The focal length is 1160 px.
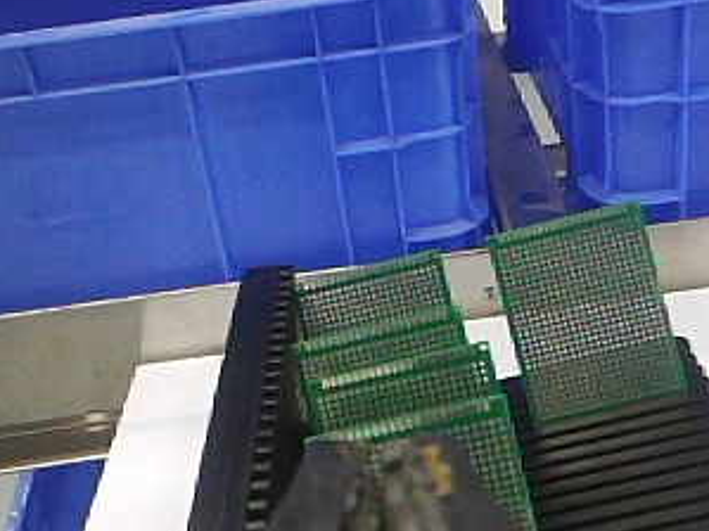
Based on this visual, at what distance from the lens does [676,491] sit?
1.266 feet

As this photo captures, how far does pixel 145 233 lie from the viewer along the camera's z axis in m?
0.584

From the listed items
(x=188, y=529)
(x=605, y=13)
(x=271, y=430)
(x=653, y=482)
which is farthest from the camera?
(x=605, y=13)

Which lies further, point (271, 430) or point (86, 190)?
point (86, 190)

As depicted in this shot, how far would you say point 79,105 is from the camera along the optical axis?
0.544 meters

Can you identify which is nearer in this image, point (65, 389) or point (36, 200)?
point (36, 200)

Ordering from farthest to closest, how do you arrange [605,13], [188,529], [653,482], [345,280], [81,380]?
[81,380] → [605,13] → [345,280] → [653,482] → [188,529]

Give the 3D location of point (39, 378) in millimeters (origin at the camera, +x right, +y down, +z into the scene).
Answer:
(-164, 59, 611)

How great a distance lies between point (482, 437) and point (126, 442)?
243 millimetres

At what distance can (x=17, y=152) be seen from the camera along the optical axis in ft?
1.823

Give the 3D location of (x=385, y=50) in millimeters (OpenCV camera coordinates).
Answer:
(14, -99, 535)

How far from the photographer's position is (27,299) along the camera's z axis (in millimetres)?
602

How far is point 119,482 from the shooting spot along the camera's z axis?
0.500 m

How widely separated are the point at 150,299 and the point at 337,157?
0.121 m

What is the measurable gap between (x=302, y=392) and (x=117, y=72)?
21.0 centimetres

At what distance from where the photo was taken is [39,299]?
23.71 inches

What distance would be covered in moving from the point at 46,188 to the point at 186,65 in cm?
9.6

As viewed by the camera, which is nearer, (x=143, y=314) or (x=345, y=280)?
(x=345, y=280)

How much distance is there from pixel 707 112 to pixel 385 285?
0.217 meters

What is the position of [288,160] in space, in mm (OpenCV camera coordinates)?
(-32, -52, 566)

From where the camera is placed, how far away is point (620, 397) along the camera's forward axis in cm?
43.9

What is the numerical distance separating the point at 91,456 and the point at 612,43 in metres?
0.349

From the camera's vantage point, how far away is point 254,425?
1.139 feet
